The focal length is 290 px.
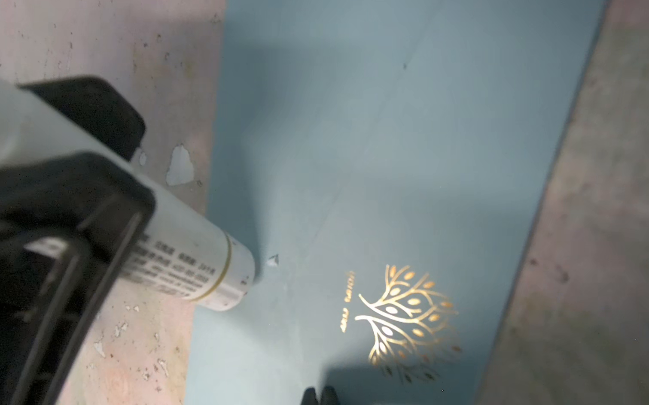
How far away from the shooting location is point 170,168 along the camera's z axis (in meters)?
0.136

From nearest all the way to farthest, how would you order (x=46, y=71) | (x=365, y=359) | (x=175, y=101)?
1. (x=365, y=359)
2. (x=175, y=101)
3. (x=46, y=71)

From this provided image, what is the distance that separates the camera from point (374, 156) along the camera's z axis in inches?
3.33

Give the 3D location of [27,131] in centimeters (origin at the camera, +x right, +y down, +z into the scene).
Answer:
(-4.9, -1.1, 4.8)

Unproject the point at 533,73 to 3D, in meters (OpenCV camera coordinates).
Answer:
(0.045, -0.026, 0.068)

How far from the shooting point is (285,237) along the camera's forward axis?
0.329ft

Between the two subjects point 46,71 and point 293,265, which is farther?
point 46,71

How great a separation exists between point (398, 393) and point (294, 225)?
58 millimetres

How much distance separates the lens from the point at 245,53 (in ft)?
0.363

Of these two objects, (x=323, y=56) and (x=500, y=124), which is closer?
(x=500, y=124)

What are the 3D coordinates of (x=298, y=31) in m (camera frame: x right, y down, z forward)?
(-0.008, -0.050, 0.098)

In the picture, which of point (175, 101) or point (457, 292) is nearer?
point (457, 292)

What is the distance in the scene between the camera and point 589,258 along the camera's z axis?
0.062 metres

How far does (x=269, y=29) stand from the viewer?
0.344 feet

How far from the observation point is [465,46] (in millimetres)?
74

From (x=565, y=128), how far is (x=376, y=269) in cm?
5.2

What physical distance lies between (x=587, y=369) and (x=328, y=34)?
10.2cm

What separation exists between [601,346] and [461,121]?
0.055 meters

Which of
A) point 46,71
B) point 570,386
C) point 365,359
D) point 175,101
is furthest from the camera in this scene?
point 46,71

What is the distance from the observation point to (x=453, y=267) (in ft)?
0.244

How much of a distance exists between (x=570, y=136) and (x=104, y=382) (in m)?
0.260

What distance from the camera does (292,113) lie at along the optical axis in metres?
0.099

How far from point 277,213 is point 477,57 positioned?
70mm
